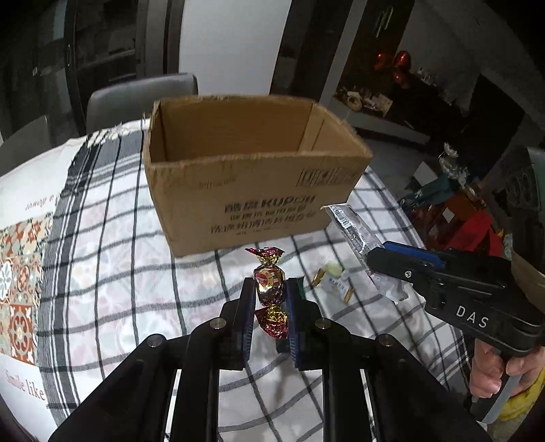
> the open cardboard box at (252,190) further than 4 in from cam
yes
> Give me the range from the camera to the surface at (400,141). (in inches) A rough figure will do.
Close to 96 in.
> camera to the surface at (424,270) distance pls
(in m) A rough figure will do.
It's about 0.10 m away.
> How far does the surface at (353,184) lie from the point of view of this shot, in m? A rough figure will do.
Estimated at 0.24 m.
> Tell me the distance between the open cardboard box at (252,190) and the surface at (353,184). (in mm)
Looks like 126 mm.
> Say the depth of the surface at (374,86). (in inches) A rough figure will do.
Depth: 74 in.
